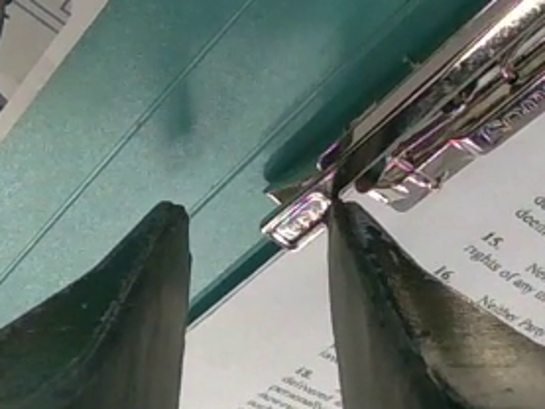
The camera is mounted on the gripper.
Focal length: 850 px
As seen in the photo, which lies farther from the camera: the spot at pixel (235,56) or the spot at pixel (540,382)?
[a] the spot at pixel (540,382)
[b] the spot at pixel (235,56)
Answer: b
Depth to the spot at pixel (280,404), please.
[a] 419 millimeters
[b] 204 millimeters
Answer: b
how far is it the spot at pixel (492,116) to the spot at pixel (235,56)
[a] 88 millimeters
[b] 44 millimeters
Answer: b
